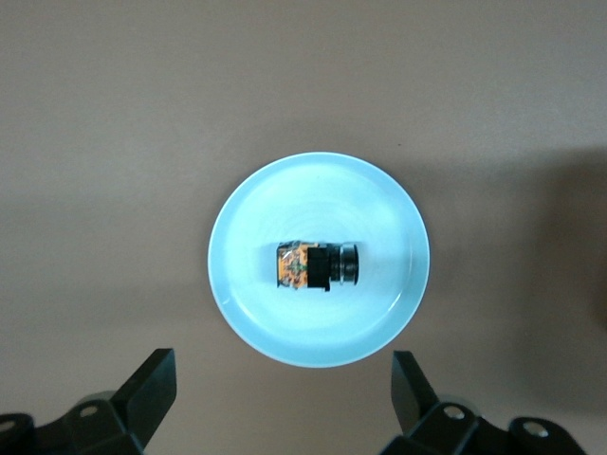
**Question:** How far away does the plate at x=285, y=193 sit from the point where this was shot? Answer in a sentence.
**Answer:** Its depth is about 12.2 inches.

**Question:** How far is the point at x=395, y=110 from me, looking through this camera? Answer in a sentence.
**Answer:** It's 12.2 inches away.

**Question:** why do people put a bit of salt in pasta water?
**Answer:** it seasons the pasta while it cooks, so it tastes better.

**Question:** The point at x=529, y=343 nearer to the lens than the spot at x=317, y=266? Return a boolean.
**Answer:** False

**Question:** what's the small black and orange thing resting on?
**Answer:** it's sitting on a round, light blue plate.

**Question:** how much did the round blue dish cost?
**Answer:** i can't tell what it cost from a photo.

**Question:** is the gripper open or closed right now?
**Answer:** it's open, with a wide gap between the two black fingers.

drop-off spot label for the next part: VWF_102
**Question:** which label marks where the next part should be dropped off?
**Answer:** the next part should go to the spot labelled VWF_102.

